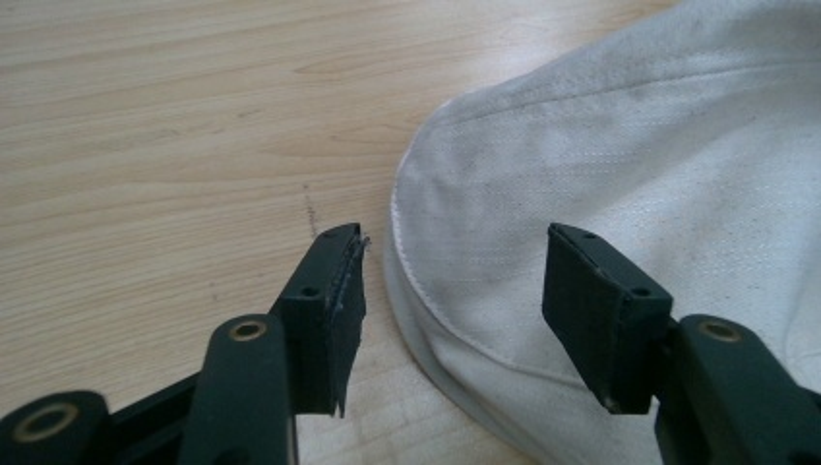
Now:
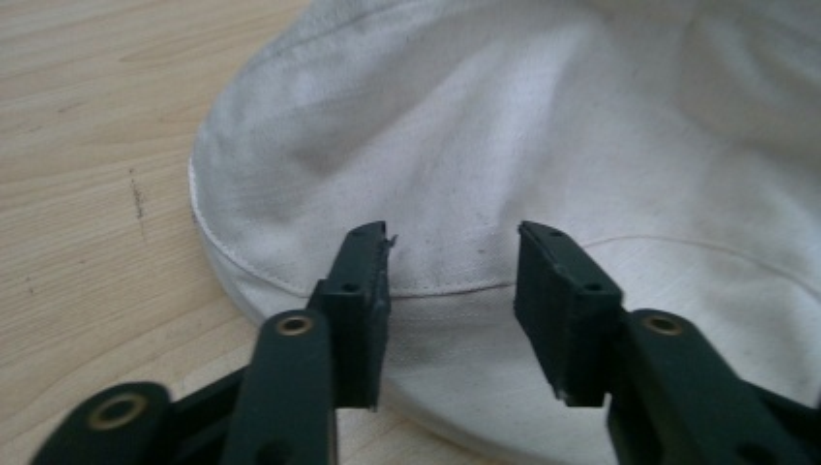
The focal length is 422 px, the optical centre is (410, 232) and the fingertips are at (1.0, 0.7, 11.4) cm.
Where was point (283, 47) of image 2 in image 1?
[530, 100]
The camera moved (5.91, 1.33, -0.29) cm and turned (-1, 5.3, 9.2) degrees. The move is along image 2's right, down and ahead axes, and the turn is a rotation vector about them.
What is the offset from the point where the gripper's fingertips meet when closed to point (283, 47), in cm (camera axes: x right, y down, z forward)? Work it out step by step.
Same point in image 1: (530, 100)
Lens distortion: small
Corrected for the turn = (530, 100) rotated by (1, -5.3, -9.2) degrees = (467, 80)
Parallax in x = 467 - 283 = 184 px
Pixels from centre = 467 - 410 = 57 px
Depth = (focal length * move right - pixels from centre * move ahead) / parallax = (422 * 5.91 - 57 * (-0.29)) / 184 = (2494.02 - (-16.53)) / 184 = 2510.55 / 184 = 13.6 cm
Right of the camera = (x - centre x) * depth / focal length = (283 - 410) * 13.6 / 422 = -4.1 cm
Down from the camera = (y - centre y) * depth / focal length = (47 - 232) * 13.6 / 422 = -6.0 cm
From the fingertips = (right, down, depth) - fingertips = (-4.1, -6.0, 13.6) - (1.0, 0.7, 11.4) = (-5.1, -6.7, 2.2) cm
Between the fingers? no
